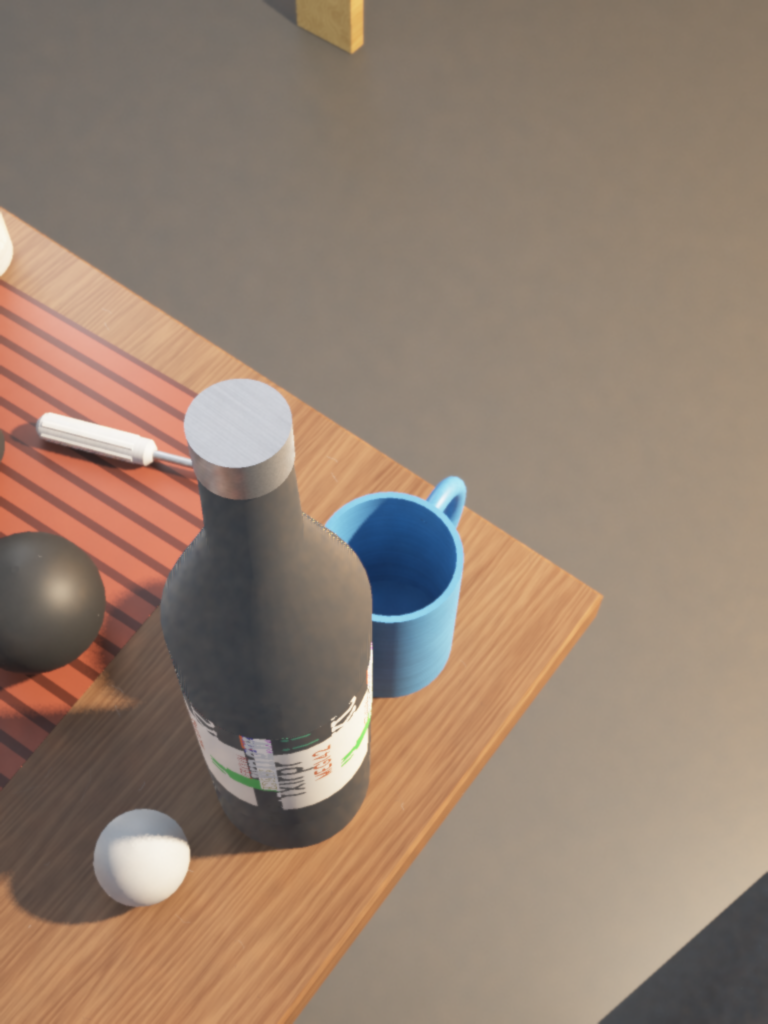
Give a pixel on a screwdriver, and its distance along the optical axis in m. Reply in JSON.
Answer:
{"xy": [103, 441], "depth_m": 0.680}

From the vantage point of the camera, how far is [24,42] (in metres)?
2.260

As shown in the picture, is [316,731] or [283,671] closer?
[283,671]

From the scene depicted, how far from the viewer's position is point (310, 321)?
1.939m

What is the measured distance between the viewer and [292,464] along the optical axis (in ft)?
1.163

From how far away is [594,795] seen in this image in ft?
5.114

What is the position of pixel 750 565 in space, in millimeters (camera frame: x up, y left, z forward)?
(-75, -516, 1729)

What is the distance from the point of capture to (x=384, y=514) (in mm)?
591

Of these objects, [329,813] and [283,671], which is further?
[329,813]

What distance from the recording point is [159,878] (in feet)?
1.775

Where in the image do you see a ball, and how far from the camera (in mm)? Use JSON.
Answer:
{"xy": [46, 602], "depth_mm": 575}

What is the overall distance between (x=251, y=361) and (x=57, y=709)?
4.346ft

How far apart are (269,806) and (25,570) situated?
0.163 metres

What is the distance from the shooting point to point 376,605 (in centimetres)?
64.4

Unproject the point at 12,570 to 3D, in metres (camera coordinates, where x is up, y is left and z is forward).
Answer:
(-0.027, 0.174, 0.576)

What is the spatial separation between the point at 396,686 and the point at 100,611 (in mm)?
150

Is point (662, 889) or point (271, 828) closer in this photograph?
point (271, 828)

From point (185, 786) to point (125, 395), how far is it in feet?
0.783

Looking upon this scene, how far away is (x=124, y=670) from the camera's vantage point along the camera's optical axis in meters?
0.628
